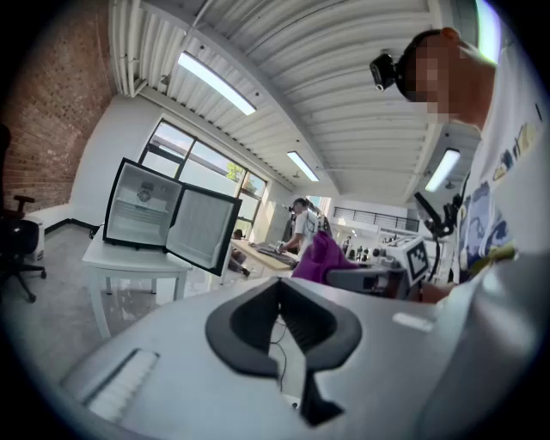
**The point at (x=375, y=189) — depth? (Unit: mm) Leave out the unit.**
2869

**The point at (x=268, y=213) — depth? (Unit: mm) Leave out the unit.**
3773

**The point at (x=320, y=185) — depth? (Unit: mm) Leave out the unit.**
3787

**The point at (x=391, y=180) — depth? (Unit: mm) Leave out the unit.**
2212

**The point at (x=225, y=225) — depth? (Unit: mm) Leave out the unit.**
627

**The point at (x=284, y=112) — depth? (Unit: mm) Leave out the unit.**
1415

